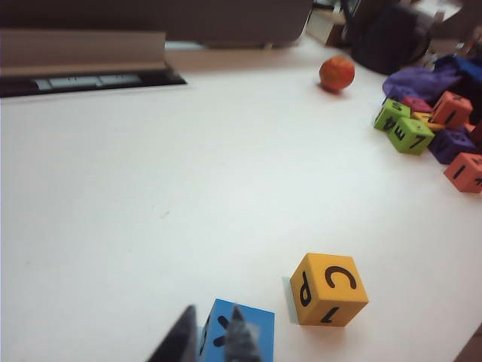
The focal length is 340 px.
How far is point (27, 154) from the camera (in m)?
0.404
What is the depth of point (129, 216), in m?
0.376
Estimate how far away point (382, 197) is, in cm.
53.4
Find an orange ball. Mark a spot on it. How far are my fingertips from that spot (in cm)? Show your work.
Where the fingertips would meet: at (213, 319), depth ≈ 9.5 cm
Orange ball: at (337, 71), depth ≈ 76.5 cm
Forward = object depth − fingertip depth = 76.5 − 9.5 = 67.0 cm
Right of the fingertips ≈ 20.9 cm
Down from the fingertips ≈ -28.5 cm
Distance = √(forward² + right² + down²) = √(67.0² + 20.9² + (-28.5)²) = 75.7 cm
